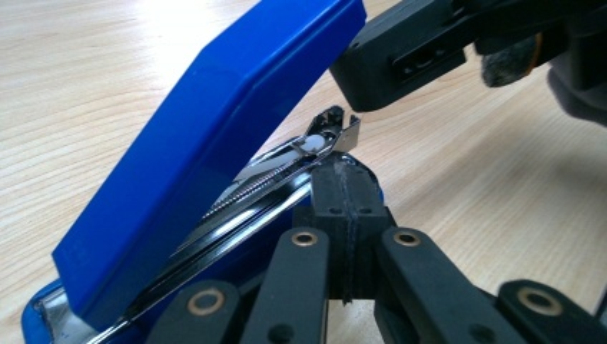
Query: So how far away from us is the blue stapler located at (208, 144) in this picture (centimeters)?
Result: 7.4 centimetres.
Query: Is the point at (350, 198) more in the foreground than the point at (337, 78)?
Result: Yes.
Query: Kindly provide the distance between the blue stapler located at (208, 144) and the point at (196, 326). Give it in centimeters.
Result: 4.0 centimetres.
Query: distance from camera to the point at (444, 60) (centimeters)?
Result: 9.4 centimetres.
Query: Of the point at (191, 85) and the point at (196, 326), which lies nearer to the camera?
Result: The point at (196, 326).
